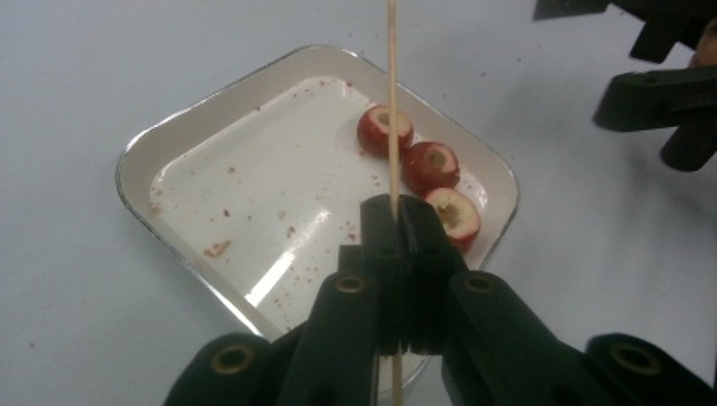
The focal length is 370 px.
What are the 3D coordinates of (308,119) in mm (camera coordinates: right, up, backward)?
(-28, 47, -206)

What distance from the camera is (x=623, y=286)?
19.7 centimetres

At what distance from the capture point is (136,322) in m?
0.14

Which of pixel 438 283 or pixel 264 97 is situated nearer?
pixel 438 283

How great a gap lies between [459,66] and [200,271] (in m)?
0.23

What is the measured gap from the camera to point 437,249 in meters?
0.08

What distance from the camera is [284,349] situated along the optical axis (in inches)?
2.40

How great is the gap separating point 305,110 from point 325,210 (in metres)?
0.07

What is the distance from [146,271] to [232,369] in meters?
0.12

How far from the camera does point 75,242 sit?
148 mm

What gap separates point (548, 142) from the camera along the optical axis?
9.69 inches

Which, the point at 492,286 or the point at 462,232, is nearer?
the point at 492,286

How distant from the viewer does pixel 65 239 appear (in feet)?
0.48

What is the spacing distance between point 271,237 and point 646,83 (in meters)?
0.16

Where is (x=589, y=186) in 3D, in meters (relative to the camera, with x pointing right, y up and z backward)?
(0.147, 0.010, -0.232)

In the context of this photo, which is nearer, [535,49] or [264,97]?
[264,97]

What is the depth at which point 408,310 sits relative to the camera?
7.6cm
